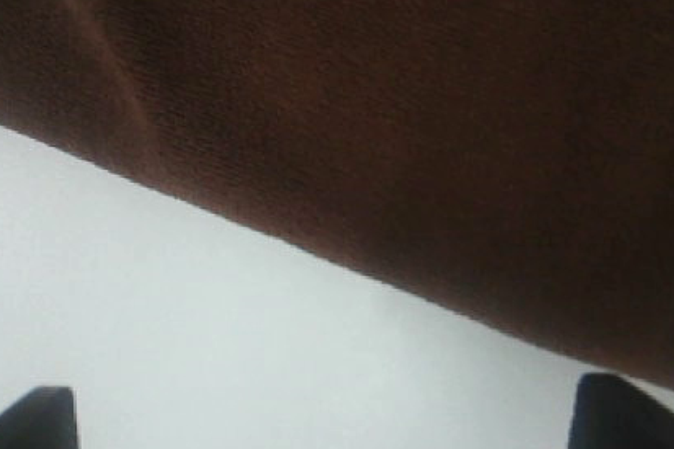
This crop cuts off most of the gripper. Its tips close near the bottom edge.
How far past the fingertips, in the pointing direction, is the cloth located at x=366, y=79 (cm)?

Roughly 7.9 cm.

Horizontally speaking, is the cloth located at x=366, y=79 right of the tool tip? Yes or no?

Yes.

